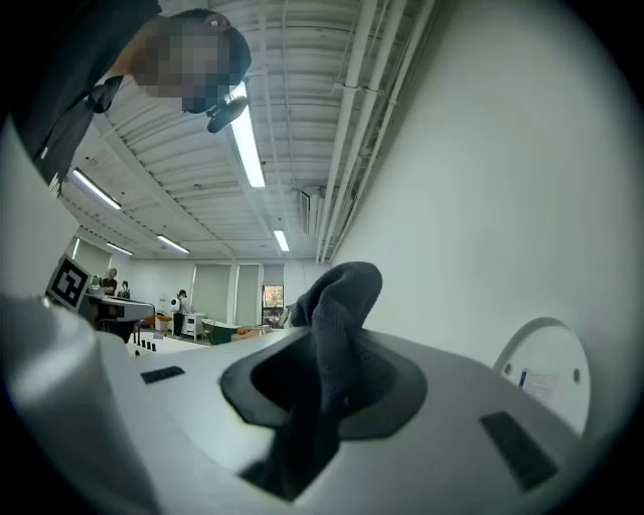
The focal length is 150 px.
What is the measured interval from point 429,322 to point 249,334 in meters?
3.516

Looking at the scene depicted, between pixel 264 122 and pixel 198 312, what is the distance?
17.169ft

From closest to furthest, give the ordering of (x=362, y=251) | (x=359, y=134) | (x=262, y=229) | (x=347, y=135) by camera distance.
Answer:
(x=359, y=134), (x=347, y=135), (x=362, y=251), (x=262, y=229)

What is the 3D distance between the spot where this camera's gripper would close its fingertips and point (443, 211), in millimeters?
925

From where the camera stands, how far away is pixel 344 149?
1.473m

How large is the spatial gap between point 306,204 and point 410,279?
1.774 metres

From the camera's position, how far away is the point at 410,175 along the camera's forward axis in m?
0.961

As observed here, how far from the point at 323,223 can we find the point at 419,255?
1.822m

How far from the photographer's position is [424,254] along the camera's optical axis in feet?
2.900

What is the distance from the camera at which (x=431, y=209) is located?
79.8 centimetres

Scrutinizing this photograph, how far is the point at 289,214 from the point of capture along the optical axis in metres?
2.810

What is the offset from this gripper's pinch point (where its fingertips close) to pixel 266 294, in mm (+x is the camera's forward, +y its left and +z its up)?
(4106, 1826, -1105)

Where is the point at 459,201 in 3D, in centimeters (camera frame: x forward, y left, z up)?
(59.2, -65.0, 26.5)

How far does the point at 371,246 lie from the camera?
1730mm

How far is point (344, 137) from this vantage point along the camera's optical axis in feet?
3.681

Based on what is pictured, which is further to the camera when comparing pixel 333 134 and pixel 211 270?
pixel 211 270

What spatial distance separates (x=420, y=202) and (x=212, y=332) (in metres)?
4.792

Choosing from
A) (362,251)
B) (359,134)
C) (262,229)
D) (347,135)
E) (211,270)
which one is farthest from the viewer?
(211,270)

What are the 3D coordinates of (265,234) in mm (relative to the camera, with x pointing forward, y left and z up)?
(3436, 1503, 480)

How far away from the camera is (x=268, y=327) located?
3.400 meters

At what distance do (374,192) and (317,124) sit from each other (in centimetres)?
95.4

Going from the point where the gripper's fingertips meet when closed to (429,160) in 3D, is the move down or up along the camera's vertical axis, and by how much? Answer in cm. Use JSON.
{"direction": "up", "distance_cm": 64.3}

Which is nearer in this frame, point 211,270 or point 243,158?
point 243,158

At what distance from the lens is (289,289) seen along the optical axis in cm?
428.3

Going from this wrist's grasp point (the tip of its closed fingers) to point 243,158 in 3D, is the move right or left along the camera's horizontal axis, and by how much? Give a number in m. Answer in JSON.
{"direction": "left", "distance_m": 0.826}

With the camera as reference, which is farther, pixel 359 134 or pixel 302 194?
pixel 302 194

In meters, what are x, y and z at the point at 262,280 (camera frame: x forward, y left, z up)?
(4.280, 1.974, -0.751)
